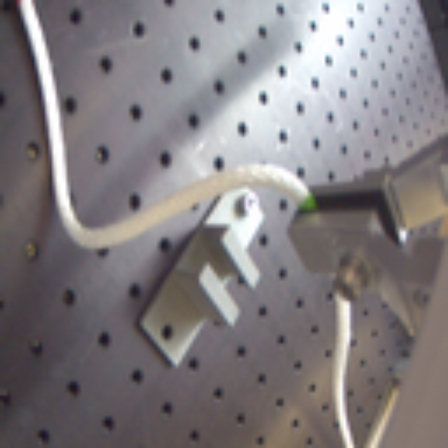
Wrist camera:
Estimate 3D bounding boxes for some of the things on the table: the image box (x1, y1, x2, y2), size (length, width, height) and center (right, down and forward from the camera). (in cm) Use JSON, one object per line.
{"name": "silver metal bracket", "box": [140, 189, 262, 364], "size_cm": [8.6, 3.1, 2.9], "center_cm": [-0.4, 1.9, 19.7]}

